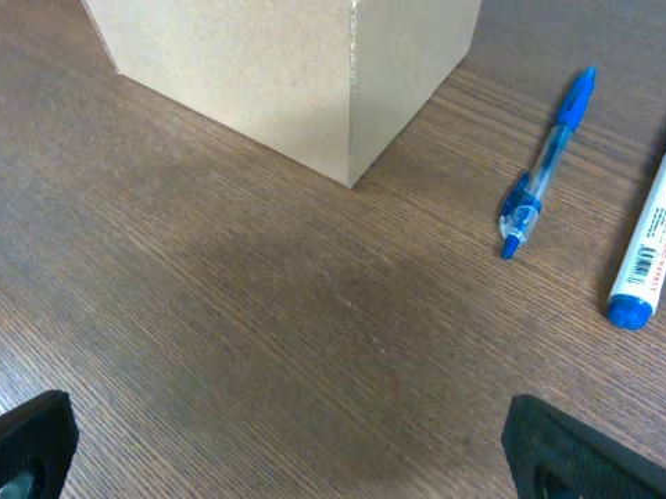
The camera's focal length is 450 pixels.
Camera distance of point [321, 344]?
About 7.8 in
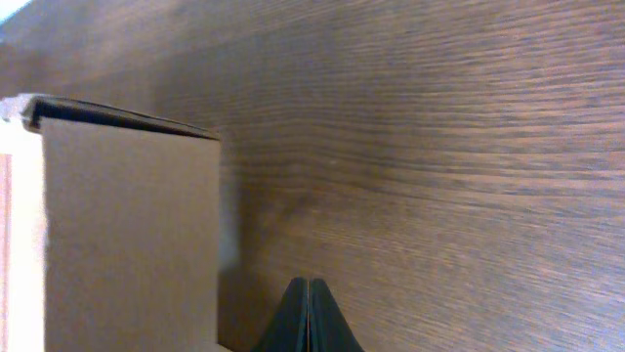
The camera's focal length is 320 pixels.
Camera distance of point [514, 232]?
About 5.2 in
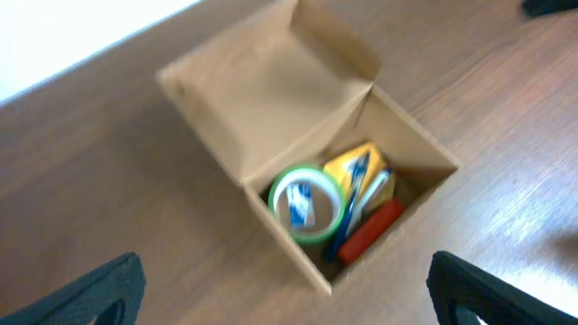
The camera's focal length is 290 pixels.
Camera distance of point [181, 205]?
About 15.4 in
